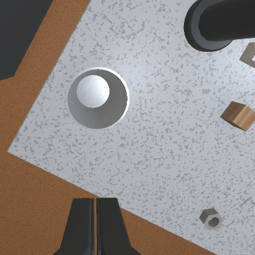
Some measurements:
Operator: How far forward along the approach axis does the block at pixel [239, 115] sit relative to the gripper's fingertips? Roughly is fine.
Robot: ~31 centimeters.
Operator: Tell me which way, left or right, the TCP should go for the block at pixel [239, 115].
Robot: Right.
